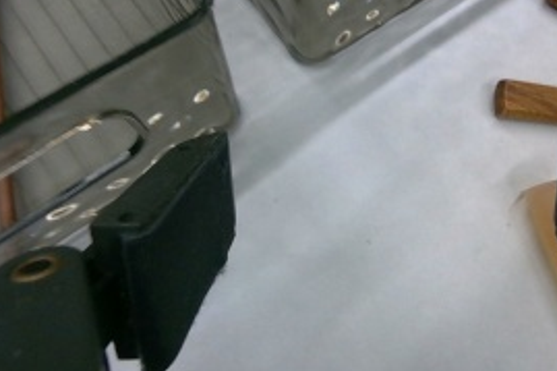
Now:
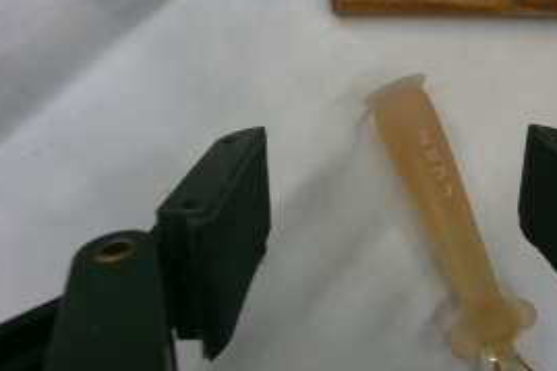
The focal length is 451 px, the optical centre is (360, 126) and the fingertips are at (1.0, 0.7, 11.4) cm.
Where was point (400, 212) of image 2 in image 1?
[546, 281]
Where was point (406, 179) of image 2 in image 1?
[554, 256]
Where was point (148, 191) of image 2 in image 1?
[352, 240]
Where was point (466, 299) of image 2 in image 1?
out of view
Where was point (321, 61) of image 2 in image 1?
[485, 152]
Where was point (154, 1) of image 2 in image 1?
[361, 91]
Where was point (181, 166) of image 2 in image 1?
[379, 224]
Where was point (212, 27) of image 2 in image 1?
[403, 117]
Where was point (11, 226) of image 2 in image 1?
[254, 254]
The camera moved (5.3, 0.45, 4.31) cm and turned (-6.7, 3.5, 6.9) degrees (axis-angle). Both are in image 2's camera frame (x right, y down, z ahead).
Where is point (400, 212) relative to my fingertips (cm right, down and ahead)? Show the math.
Same point in image 1: (546, 281)
Lens distortion: small
Without the rotation = (546, 281) rotated by (6.7, -3.5, -6.9) degrees = (523, 201)
Parallax in x = 523 - 400 = 123 px
Pixels from centre = 523 - 360 = 163 px
Depth = (focal length · move right - pixels from centre · move ahead) / parallax = (451 · 5.3 - 163 · 4.31) / 123 = (2390.3 - 702.53) / 123 = 1687.77 / 123 = 13.7 cm
Right of the camera = (x - centre x) · depth / focal length = (400 - 360) · 13.7 / 451 = 1.2 cm
Down from the camera = (y - centre y) · depth / focal length = (212 - 126) · 13.7 / 451 = 2.6 cm
From the fingertips = (right, down, depth) - fingertips = (1.2, 2.6, 13.7) - (1.0, 0.7, 11.4) = (0.2, 1.9, 2.3) cm
Would the fingertips close on that exact spot? no
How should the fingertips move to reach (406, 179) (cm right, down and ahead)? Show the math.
Same point in image 1: (554, 256)
Lens distortion: small
Without the rotation = (554, 256) rotated by (6.7, -3.5, -6.9) degrees = (529, 177)
Parallax in x = 529 - 406 = 123 px
Pixels from centre = 529 - 360 = 169 px
Depth = (focal length · move right - pixels from centre · move ahead) / parallax = (451 · 5.3 - 169 · 4.31) / 123 = (2390.3 - 728.39) / 123 = 1661.91 / 123 = 13.5 cm
Right of the camera = (x - centre x) · depth / focal length = (406 - 360) · 13.5 / 451 = 1.4 cm
Down from the camera = (y - centre y) · depth / focal length = (179 - 126) · 13.5 / 451 = 1.6 cm
From the fingertips = (right, down, depth) - fingertips = (1.4, 1.6, 13.5) - (1.0, 0.7, 11.4) = (0.4, 0.9, 2.1) cm
Would the fingertips close on that exact spot? no
